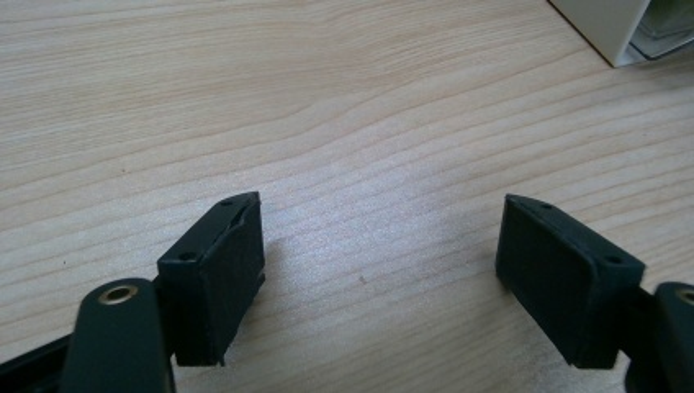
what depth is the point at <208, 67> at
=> 14.6 centimetres.
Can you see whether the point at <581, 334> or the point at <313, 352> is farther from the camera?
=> The point at <313, 352> is more distant.
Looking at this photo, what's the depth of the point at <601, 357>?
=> Looks like 6.2 centimetres.
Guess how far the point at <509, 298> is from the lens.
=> Depth: 10.2 centimetres.
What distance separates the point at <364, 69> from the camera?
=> Looks like 14.7 centimetres.
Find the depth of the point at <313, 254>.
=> Estimated at 10.8 centimetres.
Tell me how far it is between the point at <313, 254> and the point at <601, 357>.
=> Looks like 7.2 centimetres.
